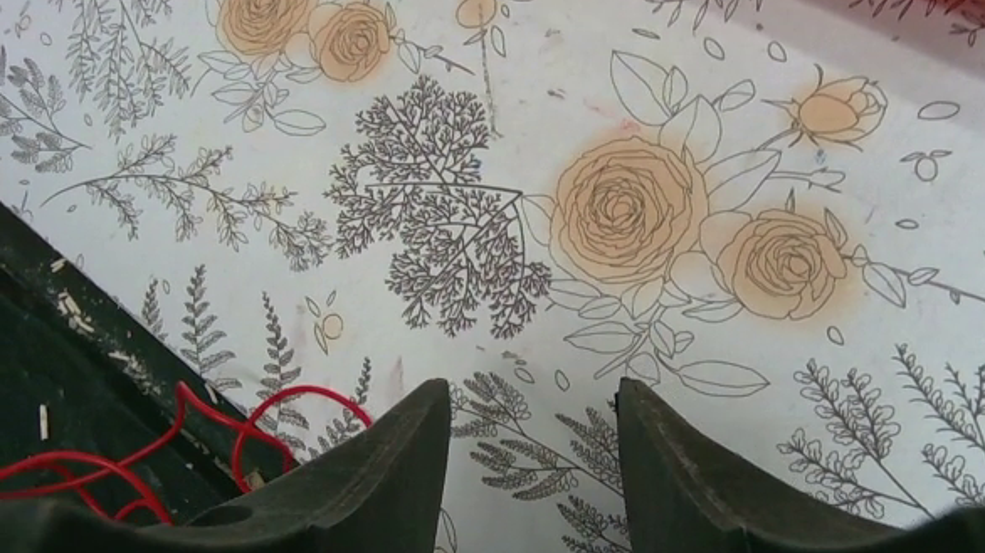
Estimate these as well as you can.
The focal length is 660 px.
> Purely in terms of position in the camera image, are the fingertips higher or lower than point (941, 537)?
Higher.
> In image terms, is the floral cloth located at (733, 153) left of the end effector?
No.
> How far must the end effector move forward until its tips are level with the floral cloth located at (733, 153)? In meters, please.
0.054 metres.
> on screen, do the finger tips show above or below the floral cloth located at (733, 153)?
Below.
